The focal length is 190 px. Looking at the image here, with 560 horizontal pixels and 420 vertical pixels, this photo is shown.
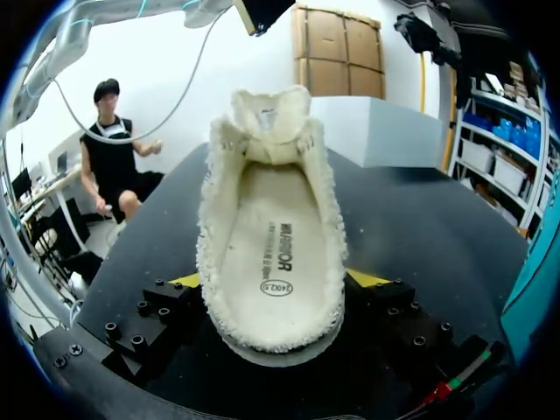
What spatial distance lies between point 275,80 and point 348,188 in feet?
4.476

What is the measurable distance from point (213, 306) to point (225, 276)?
2.8 cm

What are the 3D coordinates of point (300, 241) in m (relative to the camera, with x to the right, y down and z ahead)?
(0.013, 0.022, 0.118)

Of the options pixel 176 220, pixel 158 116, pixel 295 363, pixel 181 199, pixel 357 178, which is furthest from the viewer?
pixel 158 116

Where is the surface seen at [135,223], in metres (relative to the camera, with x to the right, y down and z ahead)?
(-0.187, 0.021, 0.183)

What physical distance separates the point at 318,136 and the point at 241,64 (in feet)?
4.837

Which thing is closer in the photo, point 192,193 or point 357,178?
point 192,193

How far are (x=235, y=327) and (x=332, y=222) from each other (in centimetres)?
7.5

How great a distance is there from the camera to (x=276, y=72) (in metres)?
1.171

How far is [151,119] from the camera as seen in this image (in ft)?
3.806

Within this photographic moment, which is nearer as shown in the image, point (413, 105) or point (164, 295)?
point (164, 295)

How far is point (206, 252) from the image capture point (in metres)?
0.077

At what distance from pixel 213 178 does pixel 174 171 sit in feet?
1.066

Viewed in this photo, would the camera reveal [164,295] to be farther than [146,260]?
No

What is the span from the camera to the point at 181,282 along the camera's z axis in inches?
3.29

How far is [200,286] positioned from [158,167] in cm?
171.6

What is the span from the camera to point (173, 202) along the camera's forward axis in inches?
8.90

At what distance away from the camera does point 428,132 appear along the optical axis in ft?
1.059

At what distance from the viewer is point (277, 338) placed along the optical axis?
0.062 metres

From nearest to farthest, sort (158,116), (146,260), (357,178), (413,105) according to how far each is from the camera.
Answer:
(146,260) → (357,178) → (413,105) → (158,116)

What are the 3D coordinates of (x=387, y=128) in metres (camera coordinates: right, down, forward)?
(0.210, -0.156, 0.299)

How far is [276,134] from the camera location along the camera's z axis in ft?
0.546

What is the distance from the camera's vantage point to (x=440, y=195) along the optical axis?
236 millimetres
